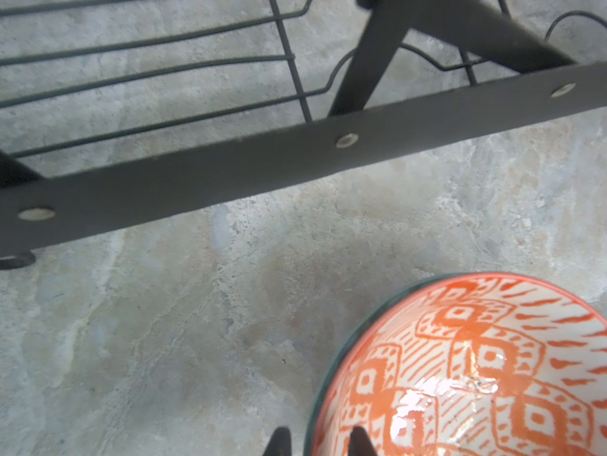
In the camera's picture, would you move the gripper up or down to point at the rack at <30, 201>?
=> Up
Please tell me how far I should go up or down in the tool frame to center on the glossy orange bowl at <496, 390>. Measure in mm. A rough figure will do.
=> Down: 27 mm
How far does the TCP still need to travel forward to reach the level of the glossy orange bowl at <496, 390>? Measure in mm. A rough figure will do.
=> 41 mm
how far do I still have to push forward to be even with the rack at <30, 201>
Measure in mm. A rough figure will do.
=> 18 mm
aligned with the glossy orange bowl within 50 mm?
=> No
